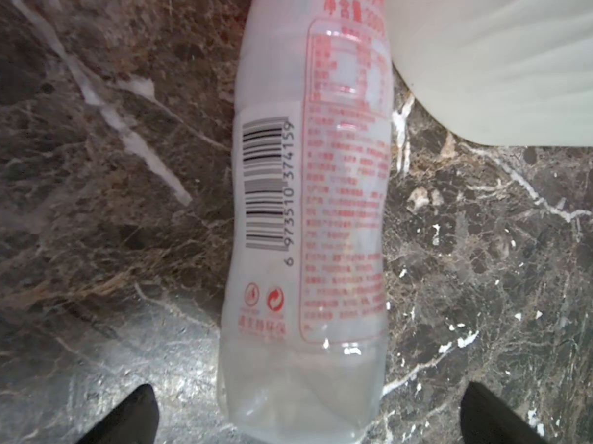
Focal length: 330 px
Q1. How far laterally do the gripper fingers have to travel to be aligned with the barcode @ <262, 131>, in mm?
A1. 13 mm to the left

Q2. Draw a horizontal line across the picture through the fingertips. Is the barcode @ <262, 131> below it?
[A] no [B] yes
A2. [A] no

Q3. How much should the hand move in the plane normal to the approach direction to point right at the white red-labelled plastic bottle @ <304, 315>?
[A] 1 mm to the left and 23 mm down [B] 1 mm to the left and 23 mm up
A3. [B] 1 mm to the left and 23 mm up

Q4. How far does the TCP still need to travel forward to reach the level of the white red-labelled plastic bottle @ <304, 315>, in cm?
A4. 0.8 cm

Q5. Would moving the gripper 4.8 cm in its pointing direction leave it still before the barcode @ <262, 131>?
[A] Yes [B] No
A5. [B] No

